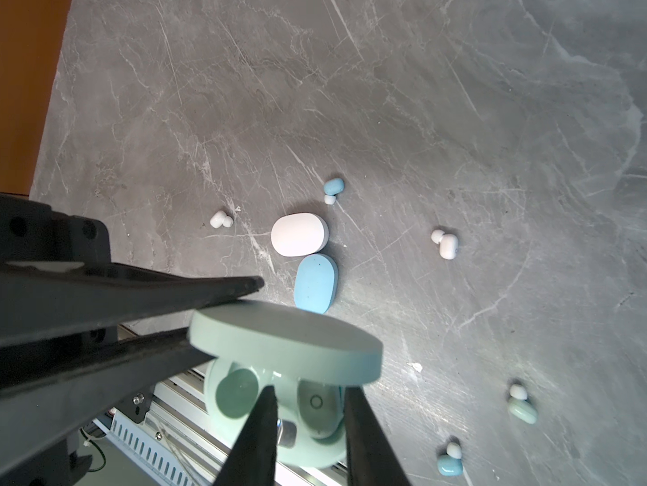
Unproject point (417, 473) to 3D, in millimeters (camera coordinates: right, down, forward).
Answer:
(90, 205, 298)

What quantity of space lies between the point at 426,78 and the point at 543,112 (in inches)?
4.10

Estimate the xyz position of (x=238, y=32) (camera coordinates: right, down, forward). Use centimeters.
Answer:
(-10.4, -24.0, 35.1)

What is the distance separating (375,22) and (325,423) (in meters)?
0.338

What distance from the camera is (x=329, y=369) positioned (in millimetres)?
75

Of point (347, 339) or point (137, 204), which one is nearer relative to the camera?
point (347, 339)

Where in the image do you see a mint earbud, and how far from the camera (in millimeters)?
[523, 411], 258 millimeters

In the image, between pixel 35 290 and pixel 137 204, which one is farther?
pixel 137 204

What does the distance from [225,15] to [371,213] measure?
0.965 feet

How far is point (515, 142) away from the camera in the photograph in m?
0.268

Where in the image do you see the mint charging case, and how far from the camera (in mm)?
[310,454], 105 mm

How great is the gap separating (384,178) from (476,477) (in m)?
0.270

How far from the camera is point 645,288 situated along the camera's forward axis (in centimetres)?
24.4

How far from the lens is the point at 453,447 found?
281 millimetres

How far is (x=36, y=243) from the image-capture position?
0.108m

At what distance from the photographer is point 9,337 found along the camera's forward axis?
0.066 meters

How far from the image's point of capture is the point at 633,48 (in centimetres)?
24.3

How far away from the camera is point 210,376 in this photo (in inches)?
4.32

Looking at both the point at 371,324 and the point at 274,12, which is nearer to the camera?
the point at 371,324
